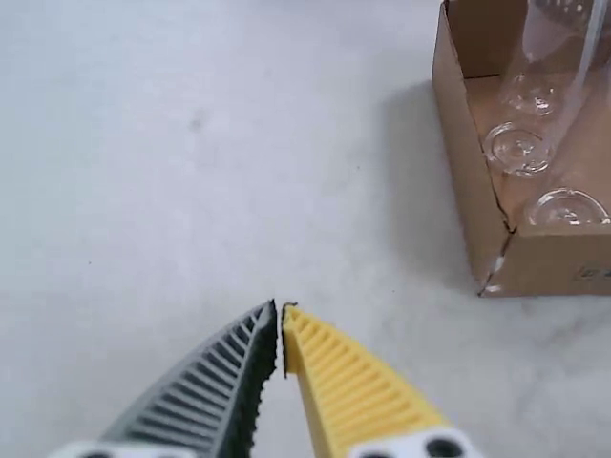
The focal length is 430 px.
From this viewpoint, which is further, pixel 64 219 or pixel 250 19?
pixel 250 19

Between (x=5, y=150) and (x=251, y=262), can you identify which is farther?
(x=5, y=150)

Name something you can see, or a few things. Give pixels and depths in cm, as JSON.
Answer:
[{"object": "box", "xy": [468, 181], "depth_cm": 19.8}]

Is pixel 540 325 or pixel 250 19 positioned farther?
pixel 250 19

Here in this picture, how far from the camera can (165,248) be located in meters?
0.225

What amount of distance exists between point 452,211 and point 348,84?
0.117 meters

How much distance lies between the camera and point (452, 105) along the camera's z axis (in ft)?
0.723

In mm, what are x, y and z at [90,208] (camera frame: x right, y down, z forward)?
(-123, -13, 246)

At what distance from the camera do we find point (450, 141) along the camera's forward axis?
0.232 m

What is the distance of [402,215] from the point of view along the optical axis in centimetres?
22.1

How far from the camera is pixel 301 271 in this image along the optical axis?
0.686 feet

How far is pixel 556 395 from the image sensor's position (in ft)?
0.547

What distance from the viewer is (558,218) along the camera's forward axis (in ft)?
0.679

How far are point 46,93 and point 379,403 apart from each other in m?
0.329

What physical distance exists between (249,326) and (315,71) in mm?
223

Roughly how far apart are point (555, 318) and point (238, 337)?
0.143 meters

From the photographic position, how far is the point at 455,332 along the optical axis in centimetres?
18.5

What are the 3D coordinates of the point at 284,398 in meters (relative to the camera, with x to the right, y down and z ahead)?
(-0.009, 0.069, 0.177)
